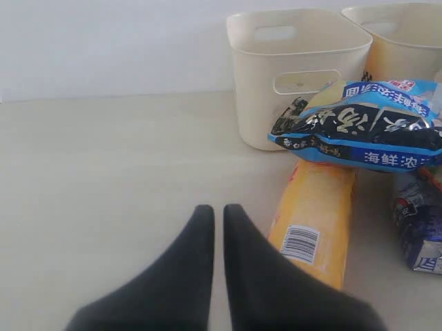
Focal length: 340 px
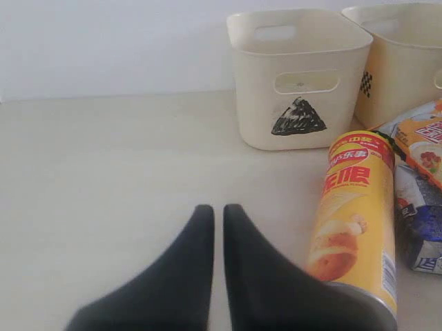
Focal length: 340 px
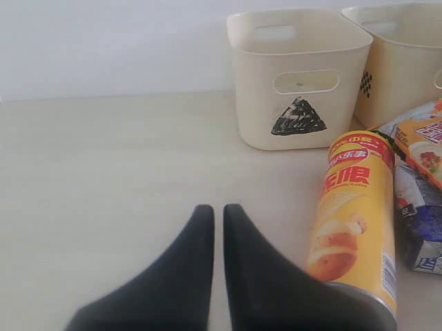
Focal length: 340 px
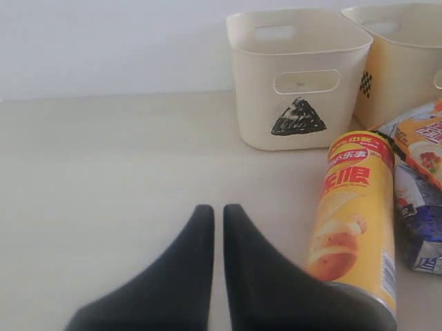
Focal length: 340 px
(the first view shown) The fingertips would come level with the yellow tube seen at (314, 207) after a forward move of 0.145 meters.
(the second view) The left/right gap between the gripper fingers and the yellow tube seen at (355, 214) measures 0.106 meters to the right.
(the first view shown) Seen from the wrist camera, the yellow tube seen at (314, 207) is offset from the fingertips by 0.076 meters to the right.
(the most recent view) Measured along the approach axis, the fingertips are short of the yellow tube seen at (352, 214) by 0.135 meters.
